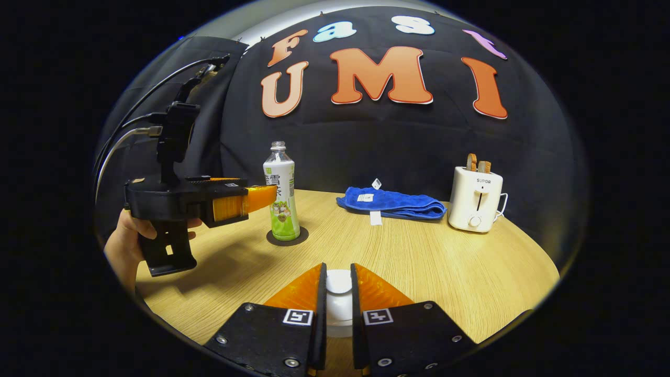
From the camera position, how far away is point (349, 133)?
1.761 ft

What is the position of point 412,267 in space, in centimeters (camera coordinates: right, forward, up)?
(12.1, 22.1, -13.5)

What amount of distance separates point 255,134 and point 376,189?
0.627m

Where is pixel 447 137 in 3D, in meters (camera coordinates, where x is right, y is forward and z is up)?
(0.341, 0.405, 0.193)

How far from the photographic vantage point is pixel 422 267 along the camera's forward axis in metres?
0.215

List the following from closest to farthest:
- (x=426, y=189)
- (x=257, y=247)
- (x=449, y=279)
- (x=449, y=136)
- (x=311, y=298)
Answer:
(x=311, y=298) < (x=449, y=279) < (x=257, y=247) < (x=449, y=136) < (x=426, y=189)

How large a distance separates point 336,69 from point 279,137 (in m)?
0.398

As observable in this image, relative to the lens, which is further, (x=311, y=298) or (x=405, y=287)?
(x=405, y=287)

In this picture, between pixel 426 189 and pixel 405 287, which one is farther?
pixel 426 189

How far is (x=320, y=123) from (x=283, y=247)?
1.611 ft

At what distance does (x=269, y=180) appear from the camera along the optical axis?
272mm

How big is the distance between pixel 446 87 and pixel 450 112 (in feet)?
0.335

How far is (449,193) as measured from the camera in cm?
47.0

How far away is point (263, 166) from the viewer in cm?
27.0

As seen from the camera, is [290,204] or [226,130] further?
[226,130]

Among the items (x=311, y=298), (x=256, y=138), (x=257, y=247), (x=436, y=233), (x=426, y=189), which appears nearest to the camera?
(x=311, y=298)

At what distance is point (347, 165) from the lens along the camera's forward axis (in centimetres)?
58.5

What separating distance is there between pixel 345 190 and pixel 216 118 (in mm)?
889

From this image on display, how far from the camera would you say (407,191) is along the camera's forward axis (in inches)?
20.91

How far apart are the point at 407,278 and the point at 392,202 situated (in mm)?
284

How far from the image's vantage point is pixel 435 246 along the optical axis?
0.266m

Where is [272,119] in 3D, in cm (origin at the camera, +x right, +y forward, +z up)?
(-28.1, 63.1, 36.4)

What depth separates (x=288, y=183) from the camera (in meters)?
0.285
